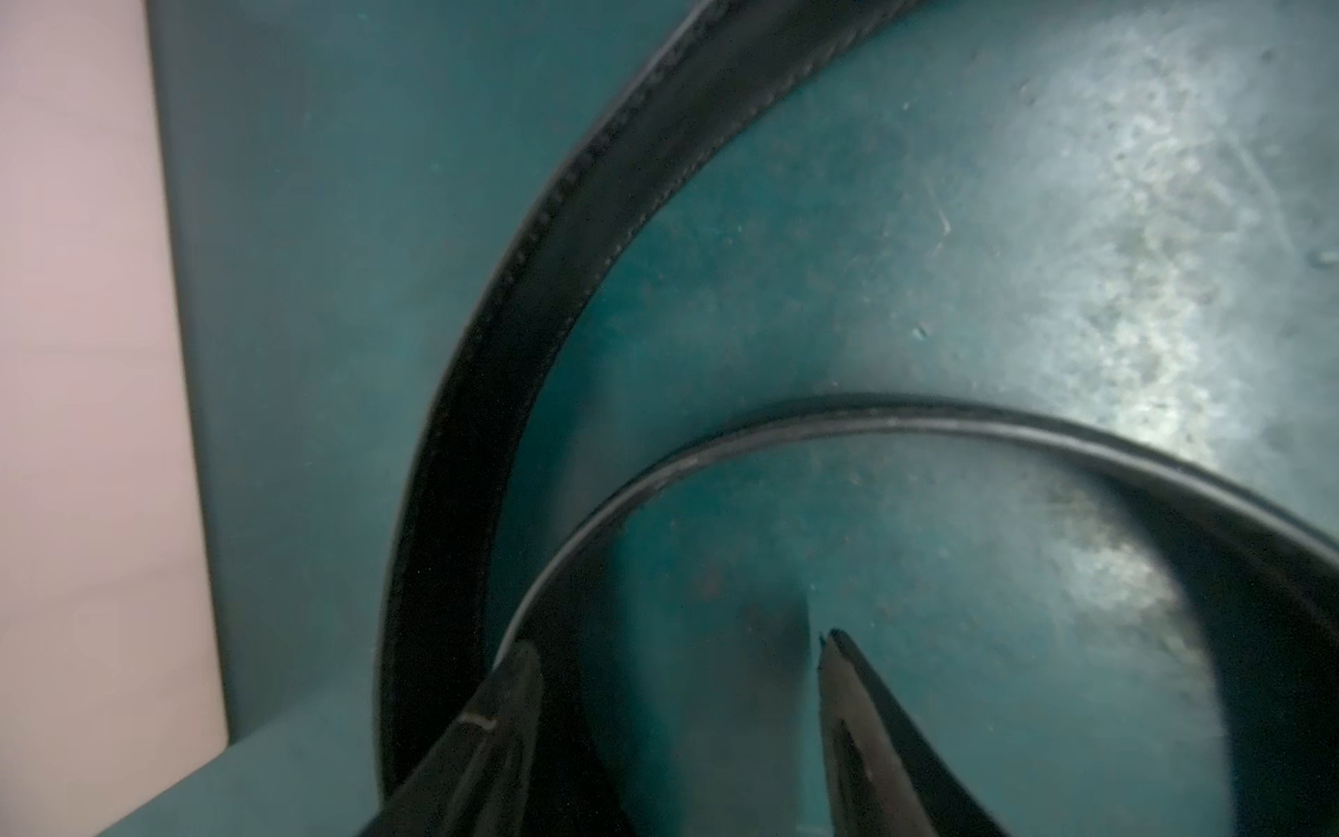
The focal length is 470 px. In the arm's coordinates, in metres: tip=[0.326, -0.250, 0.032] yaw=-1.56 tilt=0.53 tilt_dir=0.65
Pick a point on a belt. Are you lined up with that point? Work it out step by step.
Belt: at (551, 283)
Spot straight below the gripper: (693, 623)
Gap right in the picture ≈ -0.030 m
Gap up in the picture ≈ 0.077 m
Picture right, in the arm's axes = (cos(yaw), sin(yaw)) = (cos(-1.56), sin(-1.56)) = (0.011, -1.000)
Picture up, in the arm's axes = (-sin(yaw), cos(yaw)) = (1.000, 0.011)
Move = gap right × picture right + gap up × picture up = -0.030 × (0.011, -1.000) + 0.077 × (1.000, 0.011) = (0.077, 0.031) m
Goal = tip + move = (0.326, -0.250) + (0.077, 0.031) = (0.403, -0.219) m
Distance to move = √(0.077² + 0.031²) = 0.083 m
Lined up (within 0.02 m)? 0.083 ≥ 0.02, so no
